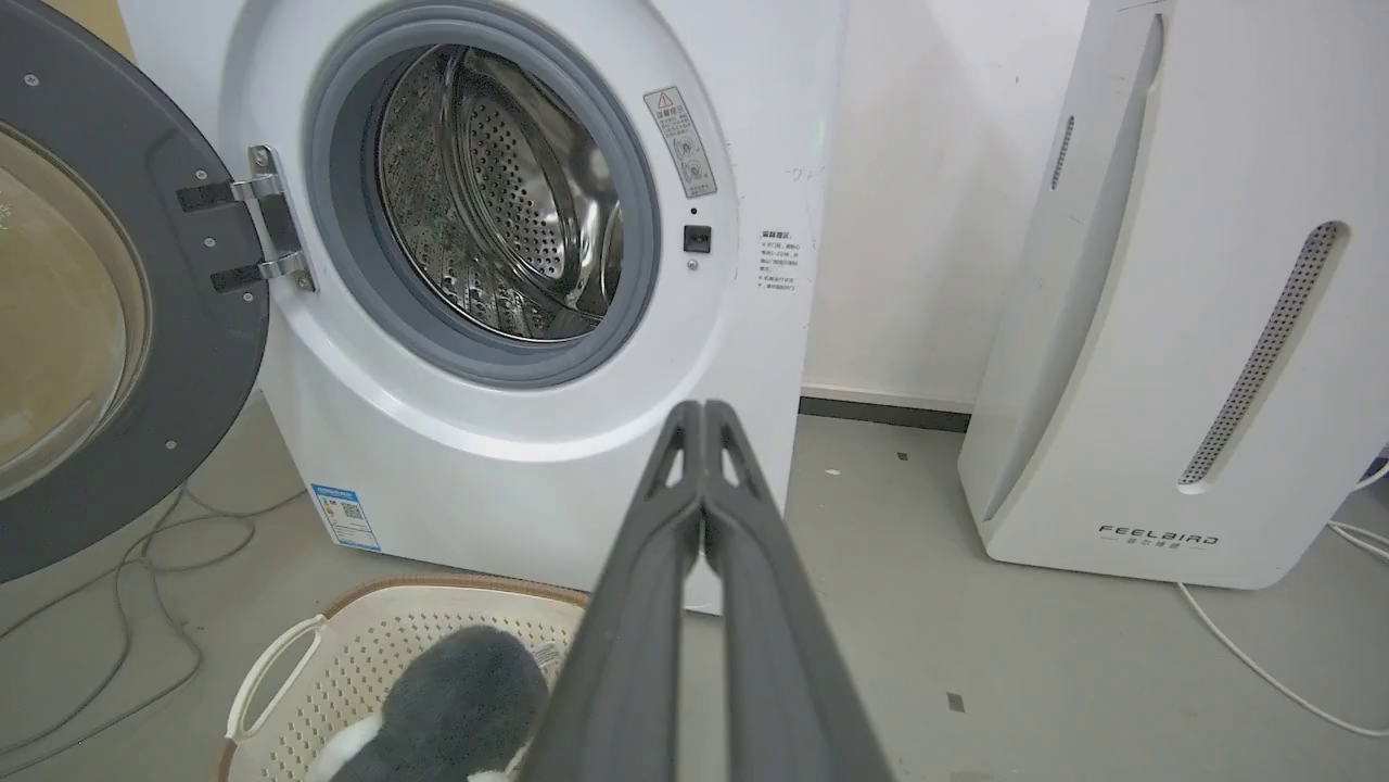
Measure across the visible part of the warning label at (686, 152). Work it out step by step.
True size ≈ 8.0 cm
Edge pixels: (659, 90), (705, 194)
Apparent size = √((705 - 659)² + (194 - 90)²) = 114 px
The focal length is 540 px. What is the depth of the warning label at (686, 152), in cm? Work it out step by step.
Depth = focal length · true size / apparent size = 540 · 8.0 / 114 = 37.9 cm
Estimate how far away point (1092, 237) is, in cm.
53.4
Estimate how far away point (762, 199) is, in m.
0.392
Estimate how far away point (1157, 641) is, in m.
0.634
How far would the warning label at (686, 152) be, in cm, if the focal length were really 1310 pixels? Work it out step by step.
Depth = focal length · true size / apparent size = 1310 · 8.0 / 114 = 91.9 cm
